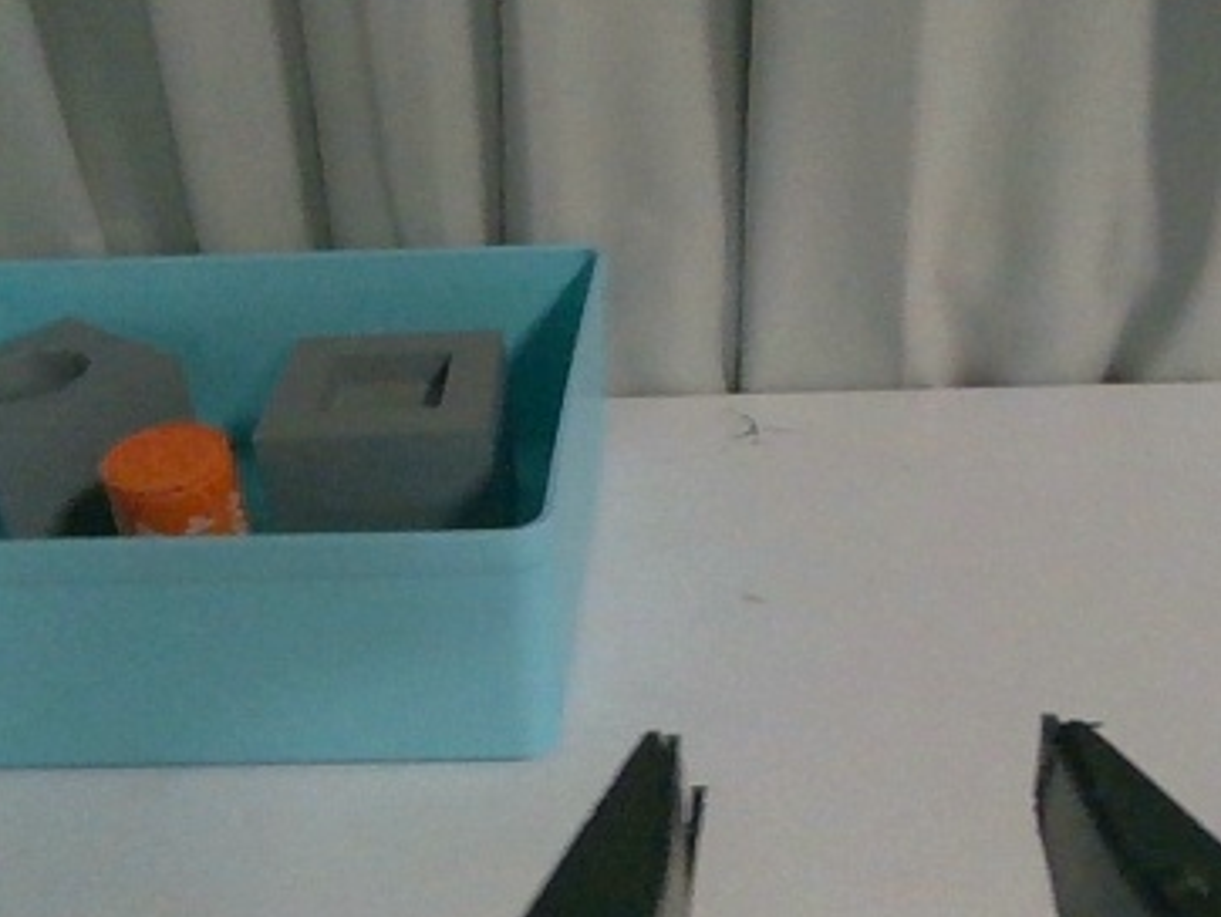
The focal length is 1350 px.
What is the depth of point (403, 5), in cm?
58.0
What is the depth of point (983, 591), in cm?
55.5
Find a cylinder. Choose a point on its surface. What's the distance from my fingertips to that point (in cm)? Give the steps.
Where the fingertips would meet: at (802, 755), depth ≈ 10.0 cm
Cylinder: at (173, 483), depth ≈ 48.3 cm
Ahead = object depth - fingertip depth = 48.3 - 10.0 = 38.3 cm
Right of the fingertips ≈ -19.6 cm
Down from the fingertips ≈ -1.2 cm
Straight-line distance = sqrt(ahead^2 + right^2 + down^2) = sqrt(38.3^2 + (-19.6)^2 + (-1.2)^2) = 43.0 cm
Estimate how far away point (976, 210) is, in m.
0.66
